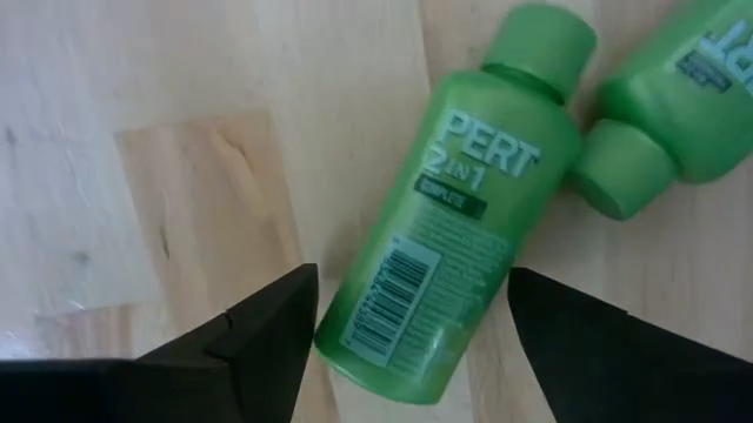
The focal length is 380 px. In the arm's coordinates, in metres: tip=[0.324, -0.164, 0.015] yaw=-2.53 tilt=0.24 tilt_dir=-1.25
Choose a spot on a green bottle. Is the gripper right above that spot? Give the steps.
Green bottle: pixel (498, 145)
Going straight down, the gripper lands at: (414, 281)
Offset right in the picture ≈ 0.014 m
Offset up in the picture ≈ 0.037 m
Picture right, in the arm's axes = (cos(yaw), sin(yaw)) = (cos(-2.53), sin(-2.53)) = (-0.819, -0.574)
Picture up, in the arm's axes = (-sin(yaw), cos(yaw)) = (0.574, -0.819)
Move = offset right * picture right + offset up * picture up = 0.014 * (-0.819, -0.574) + 0.037 * (0.574, -0.819) = (0.010, -0.038) m
Goal = tip + move = (0.324, -0.164) + (0.010, -0.038) = (0.334, -0.202) m
Length of the move = sqrt(0.010^2 + (-0.038)^2) = 0.039 m
Lined up (within 0.02 m)? 0.039 >= 0.02, so no
